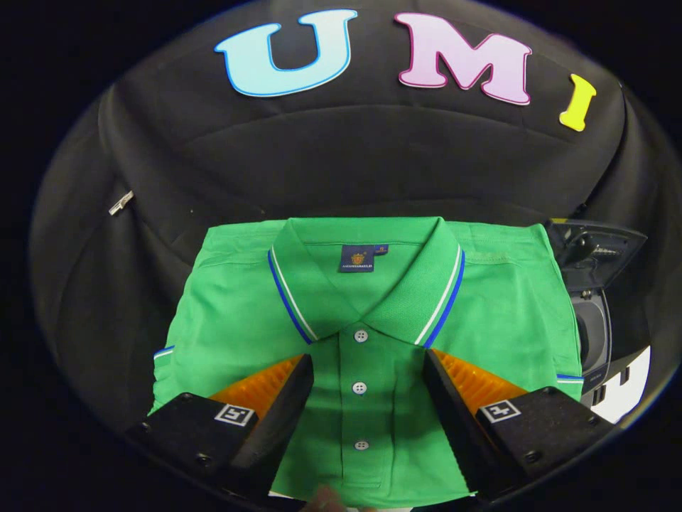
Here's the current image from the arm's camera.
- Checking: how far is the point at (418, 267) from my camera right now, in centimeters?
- 18.0 centimeters
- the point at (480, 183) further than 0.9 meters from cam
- No
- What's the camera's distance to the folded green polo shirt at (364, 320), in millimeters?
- 161 millimeters
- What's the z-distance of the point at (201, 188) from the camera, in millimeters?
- 652 millimeters
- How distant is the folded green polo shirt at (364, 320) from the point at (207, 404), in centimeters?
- 12.3 centimeters
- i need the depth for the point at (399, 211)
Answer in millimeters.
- 754 millimeters
